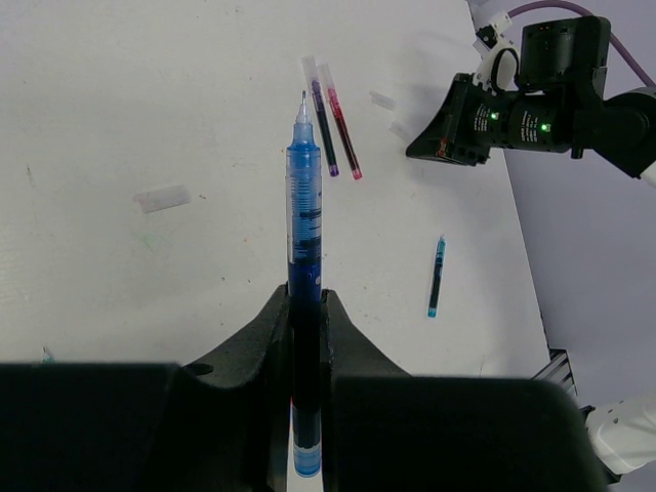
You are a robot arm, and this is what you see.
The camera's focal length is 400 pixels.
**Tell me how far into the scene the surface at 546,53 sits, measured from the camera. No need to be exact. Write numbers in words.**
Thirty-seven centimetres.

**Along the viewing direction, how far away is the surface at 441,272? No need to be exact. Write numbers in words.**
Fifty-six centimetres.

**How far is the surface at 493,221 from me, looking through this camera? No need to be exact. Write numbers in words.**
Sixty-eight centimetres.

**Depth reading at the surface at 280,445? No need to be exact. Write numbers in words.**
Ten centimetres.

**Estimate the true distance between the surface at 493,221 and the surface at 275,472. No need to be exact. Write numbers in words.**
Sixty-seven centimetres.

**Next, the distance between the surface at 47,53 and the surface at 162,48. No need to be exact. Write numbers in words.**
Nine centimetres.

